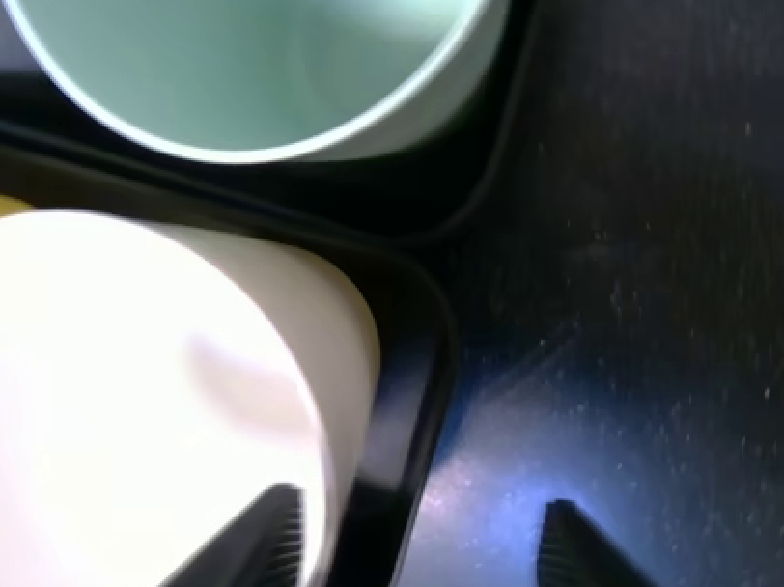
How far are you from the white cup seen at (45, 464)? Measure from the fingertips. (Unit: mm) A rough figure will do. 64
